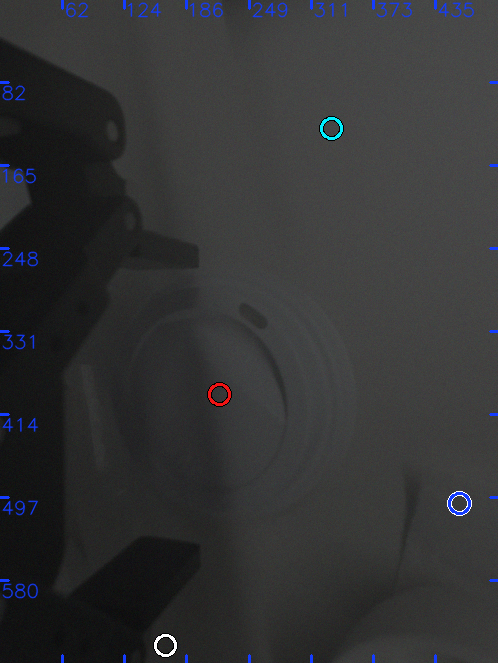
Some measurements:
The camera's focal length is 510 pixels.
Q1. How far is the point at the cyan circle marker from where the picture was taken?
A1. 0.161 m or so.

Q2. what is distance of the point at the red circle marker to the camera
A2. Looks like 0.183 m.

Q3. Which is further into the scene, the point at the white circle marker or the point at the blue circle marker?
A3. I'd go with the point at the white circle marker.

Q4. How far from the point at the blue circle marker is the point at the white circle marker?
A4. About 0.134 m apart.

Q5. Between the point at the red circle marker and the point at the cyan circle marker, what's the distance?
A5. Estimated: 0.098 m.

